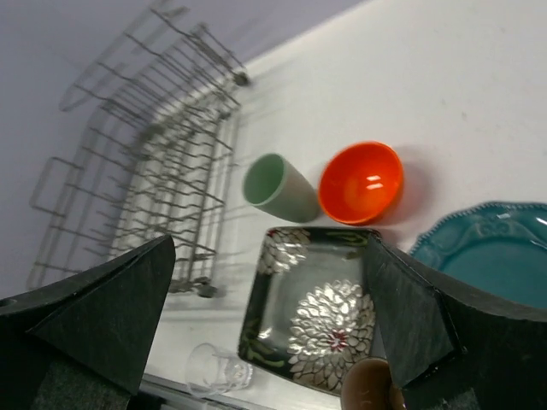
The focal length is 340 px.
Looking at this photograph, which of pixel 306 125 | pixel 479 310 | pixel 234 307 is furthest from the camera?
pixel 306 125

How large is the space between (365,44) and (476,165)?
0.317 meters

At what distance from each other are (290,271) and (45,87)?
79.2 cm

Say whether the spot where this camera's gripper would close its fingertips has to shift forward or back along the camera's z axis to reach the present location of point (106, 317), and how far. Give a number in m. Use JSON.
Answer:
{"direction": "back", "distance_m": 0.057}

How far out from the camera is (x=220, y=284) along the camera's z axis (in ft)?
1.872

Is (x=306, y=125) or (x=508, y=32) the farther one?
(x=306, y=125)

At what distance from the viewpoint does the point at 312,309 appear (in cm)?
43.7

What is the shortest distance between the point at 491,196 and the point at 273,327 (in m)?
0.314

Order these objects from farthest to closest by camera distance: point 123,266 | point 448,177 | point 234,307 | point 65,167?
1. point 65,167
2. point 234,307
3. point 448,177
4. point 123,266

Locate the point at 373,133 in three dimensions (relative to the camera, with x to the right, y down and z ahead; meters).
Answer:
(0.140, -0.104, 0.499)

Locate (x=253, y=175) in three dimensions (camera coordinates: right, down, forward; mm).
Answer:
(-38, -39, 479)

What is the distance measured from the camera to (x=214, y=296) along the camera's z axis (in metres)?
0.567

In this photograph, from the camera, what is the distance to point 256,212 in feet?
1.923

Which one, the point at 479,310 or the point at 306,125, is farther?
the point at 306,125

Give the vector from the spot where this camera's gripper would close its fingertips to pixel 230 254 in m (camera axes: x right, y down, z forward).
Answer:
(-0.081, 0.070, 0.436)

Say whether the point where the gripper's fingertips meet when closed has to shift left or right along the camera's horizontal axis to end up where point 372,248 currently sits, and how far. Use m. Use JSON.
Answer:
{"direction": "right", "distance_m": 0.043}

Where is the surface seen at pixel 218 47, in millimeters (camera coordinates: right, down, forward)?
(-145, -366, 784)

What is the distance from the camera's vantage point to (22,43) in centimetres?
80.4

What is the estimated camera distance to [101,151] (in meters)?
0.907

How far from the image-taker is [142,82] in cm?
90.9

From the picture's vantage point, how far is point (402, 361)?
104mm

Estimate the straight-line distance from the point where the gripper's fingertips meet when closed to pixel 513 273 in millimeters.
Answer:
291

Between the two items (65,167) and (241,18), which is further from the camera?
(65,167)

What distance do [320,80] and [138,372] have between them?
23.46 inches

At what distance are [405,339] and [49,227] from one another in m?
0.905

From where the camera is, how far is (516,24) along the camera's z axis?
42.9cm

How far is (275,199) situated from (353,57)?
33.2 cm
